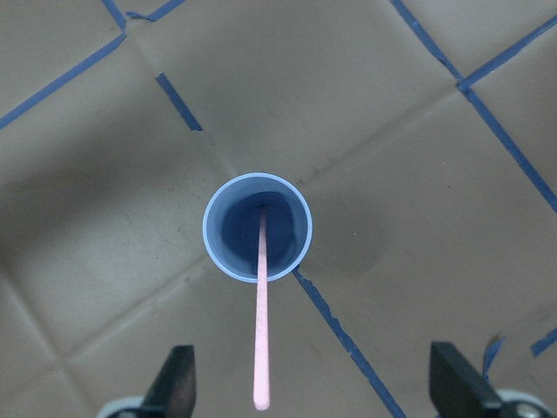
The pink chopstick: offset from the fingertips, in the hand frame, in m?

left 0.021 metres; down 0.038 metres; forward 0.036 metres

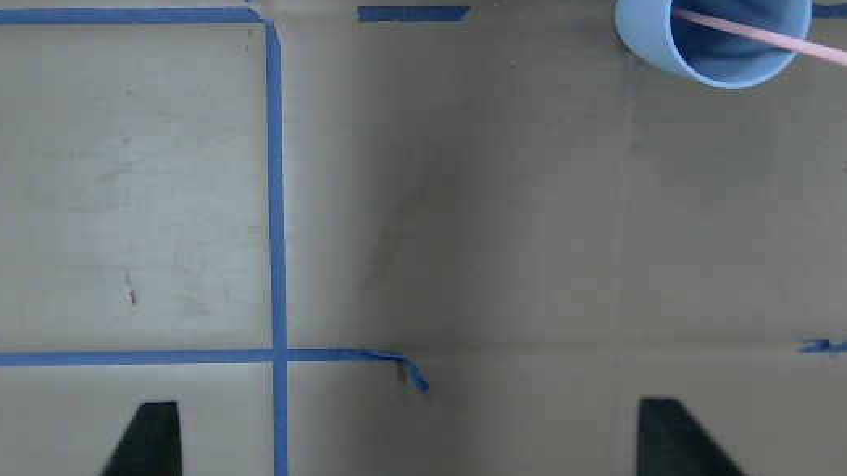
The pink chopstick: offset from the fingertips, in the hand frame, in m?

right 0.228 metres; up 0.077 metres; forward 0.229 metres

